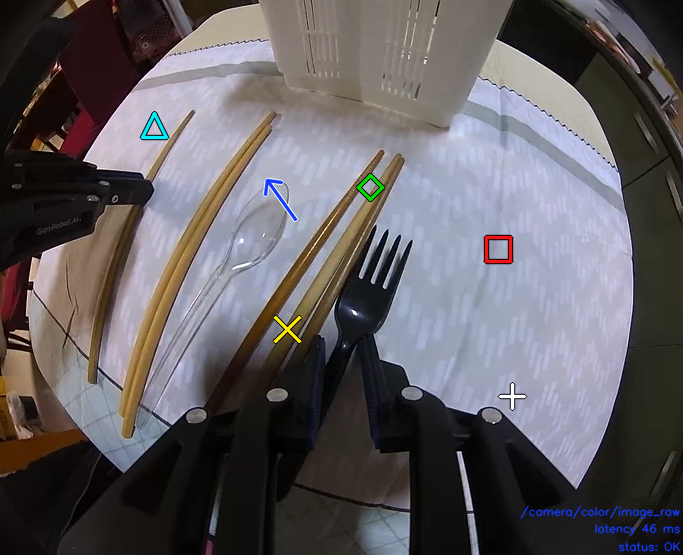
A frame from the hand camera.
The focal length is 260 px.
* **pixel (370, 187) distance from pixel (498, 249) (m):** 0.085
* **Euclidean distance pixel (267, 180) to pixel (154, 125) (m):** 0.157
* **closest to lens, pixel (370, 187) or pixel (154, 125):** pixel (370, 187)
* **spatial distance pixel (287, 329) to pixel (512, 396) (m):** 0.136
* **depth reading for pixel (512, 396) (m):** 0.120
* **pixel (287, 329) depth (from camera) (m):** 0.131
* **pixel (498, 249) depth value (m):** 0.135
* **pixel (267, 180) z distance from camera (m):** 0.147
